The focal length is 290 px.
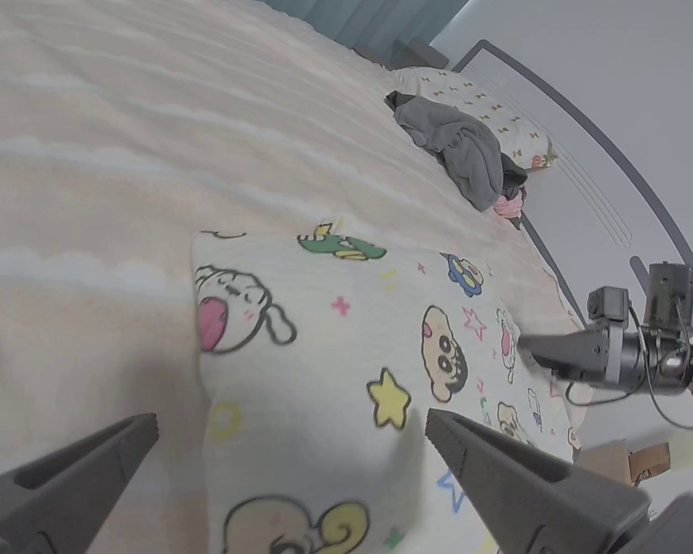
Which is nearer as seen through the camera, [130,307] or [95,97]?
[130,307]

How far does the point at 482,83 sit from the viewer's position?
114.9 cm

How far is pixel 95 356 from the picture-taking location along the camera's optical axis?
77 mm

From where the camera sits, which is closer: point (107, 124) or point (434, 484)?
point (434, 484)

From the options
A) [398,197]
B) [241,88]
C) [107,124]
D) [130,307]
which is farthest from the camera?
[398,197]

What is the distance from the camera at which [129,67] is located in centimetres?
16.6

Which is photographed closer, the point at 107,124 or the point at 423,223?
the point at 107,124

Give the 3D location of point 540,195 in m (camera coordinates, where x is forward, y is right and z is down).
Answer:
(0.975, 0.738, -0.296)

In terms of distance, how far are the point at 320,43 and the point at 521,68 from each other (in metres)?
0.94

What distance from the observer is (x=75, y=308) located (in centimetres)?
7.9

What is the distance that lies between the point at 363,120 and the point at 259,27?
0.32 metres

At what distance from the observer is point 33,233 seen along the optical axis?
0.08 m

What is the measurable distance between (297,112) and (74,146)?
0.783 ft

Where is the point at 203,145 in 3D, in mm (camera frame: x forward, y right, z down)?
(172, -97, -93)

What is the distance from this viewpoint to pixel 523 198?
0.86 metres

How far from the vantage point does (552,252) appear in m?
0.93

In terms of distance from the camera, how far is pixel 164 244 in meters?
0.12

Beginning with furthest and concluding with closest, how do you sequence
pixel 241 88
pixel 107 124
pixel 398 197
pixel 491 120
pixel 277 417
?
pixel 491 120, pixel 398 197, pixel 241 88, pixel 107 124, pixel 277 417

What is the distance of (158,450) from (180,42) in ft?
1.32

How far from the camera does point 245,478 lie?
0.06m

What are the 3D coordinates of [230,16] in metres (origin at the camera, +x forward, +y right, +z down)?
(0.391, -0.194, -0.497)

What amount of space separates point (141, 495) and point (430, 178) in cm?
52.6

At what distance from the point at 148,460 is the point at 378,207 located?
267 mm
